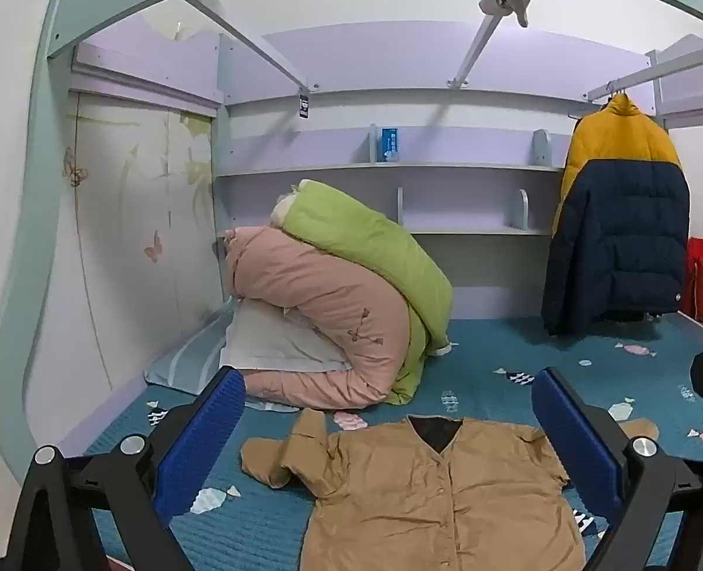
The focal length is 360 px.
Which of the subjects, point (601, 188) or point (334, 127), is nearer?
point (601, 188)

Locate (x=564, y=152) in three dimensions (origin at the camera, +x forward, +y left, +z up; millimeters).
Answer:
(1124, -802, 505)

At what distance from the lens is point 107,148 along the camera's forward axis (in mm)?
769

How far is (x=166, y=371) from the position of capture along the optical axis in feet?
3.162

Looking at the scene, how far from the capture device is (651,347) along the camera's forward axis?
97.5 cm

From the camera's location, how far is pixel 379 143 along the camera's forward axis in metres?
1.236

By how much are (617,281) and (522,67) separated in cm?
90.0

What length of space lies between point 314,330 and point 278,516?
49.3 cm

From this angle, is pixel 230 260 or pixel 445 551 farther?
pixel 230 260

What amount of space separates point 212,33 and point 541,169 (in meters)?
1.407

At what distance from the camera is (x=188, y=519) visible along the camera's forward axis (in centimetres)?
53.7

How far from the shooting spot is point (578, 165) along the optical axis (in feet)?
2.980

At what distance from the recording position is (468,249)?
1.371m

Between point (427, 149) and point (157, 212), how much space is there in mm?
1000

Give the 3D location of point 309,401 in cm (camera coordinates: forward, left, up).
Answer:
(89.4, 11.4, -30.0)

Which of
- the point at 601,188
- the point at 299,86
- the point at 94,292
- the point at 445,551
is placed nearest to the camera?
the point at 445,551

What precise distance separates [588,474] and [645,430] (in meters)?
0.876

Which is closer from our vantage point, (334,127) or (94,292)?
(94,292)

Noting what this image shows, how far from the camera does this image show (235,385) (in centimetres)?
11.5

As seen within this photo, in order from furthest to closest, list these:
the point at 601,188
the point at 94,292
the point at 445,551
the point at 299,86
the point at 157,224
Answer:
the point at 299,86 > the point at 157,224 > the point at 601,188 > the point at 94,292 > the point at 445,551

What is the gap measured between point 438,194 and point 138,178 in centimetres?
105.0

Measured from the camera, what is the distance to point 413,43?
1.150 meters

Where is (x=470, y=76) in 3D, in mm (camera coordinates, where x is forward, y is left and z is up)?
(1158, -443, 805)
